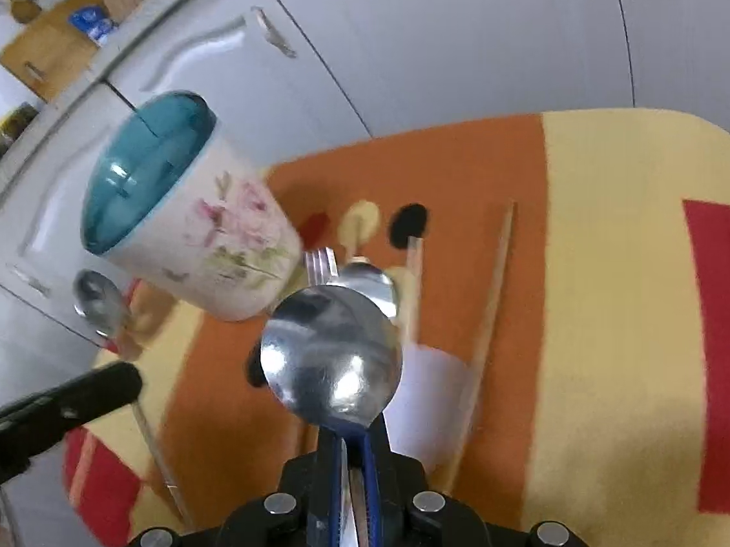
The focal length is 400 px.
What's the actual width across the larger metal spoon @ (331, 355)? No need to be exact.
4 centimetres
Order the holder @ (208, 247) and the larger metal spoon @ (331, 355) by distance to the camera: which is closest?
the larger metal spoon
